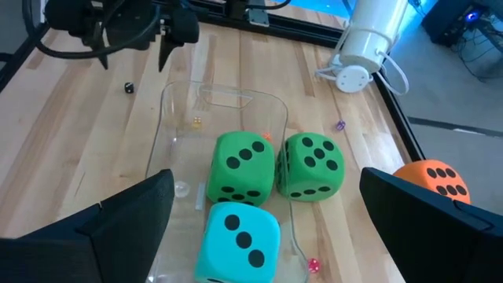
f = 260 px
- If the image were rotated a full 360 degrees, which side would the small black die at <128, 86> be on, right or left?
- Left.
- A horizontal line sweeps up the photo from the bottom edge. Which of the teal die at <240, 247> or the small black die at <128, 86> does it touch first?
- The teal die.
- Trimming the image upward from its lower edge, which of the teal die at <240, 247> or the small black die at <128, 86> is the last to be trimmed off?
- The small black die.
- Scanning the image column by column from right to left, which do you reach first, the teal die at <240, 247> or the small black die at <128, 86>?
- The teal die.
